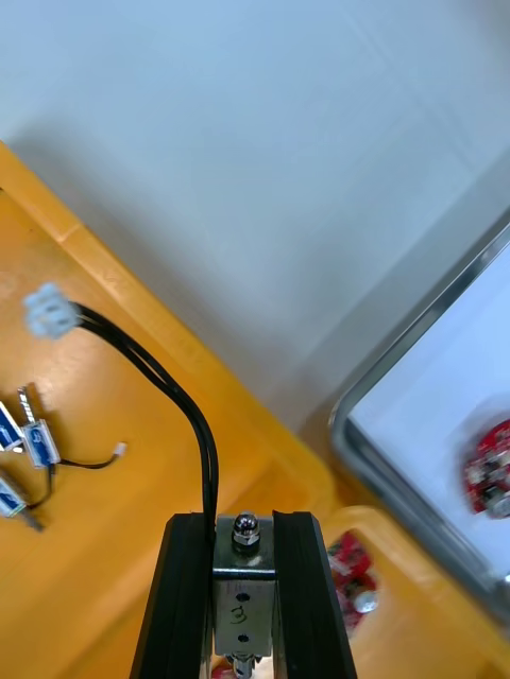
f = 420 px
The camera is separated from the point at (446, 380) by 0.320 metres.
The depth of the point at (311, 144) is 0.293 metres.
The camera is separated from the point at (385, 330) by 0.311 metres.
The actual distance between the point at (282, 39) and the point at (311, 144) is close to 0.073 metres.
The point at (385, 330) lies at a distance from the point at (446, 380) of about 0.064 metres.
